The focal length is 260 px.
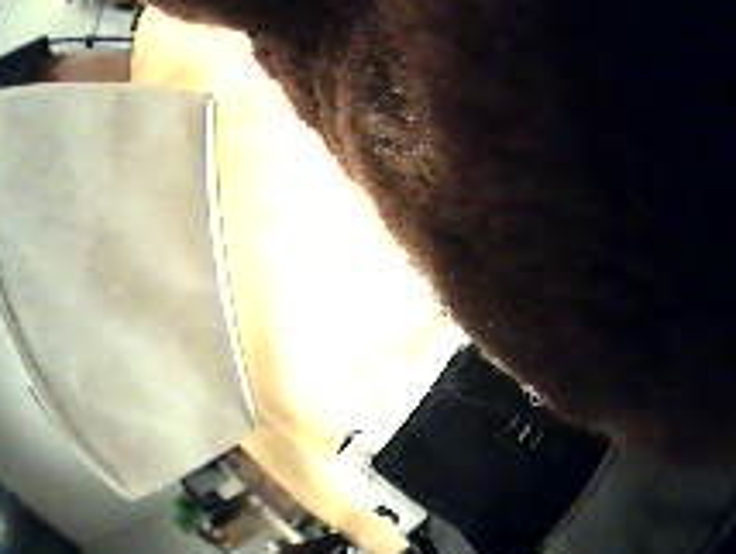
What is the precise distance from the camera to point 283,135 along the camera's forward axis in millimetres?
105

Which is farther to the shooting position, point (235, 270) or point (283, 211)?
point (235, 270)

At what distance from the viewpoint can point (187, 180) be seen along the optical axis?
0.136 m

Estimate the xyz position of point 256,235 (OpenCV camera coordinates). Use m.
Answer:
(-0.065, -0.023, 0.142)

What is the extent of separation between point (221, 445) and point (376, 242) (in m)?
0.263

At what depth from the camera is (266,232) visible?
13.5cm

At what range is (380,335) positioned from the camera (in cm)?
11.1

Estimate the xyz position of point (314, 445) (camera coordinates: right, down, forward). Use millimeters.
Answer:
(-40, 136, 188)

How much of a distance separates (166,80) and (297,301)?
28.1 cm

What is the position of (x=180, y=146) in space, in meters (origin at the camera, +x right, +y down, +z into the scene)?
(-0.117, -0.079, 0.124)

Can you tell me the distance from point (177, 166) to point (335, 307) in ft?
0.431

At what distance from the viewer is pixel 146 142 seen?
4.13 inches

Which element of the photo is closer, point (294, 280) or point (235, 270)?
point (294, 280)

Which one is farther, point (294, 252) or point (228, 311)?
point (228, 311)

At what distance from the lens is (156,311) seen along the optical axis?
0.140 meters

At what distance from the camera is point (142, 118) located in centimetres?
9.8

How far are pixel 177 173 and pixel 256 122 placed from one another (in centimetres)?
6.6

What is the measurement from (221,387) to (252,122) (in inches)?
8.29

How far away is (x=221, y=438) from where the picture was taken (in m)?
0.212

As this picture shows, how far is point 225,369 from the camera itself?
0.656 ft

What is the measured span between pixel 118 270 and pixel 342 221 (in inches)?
5.44
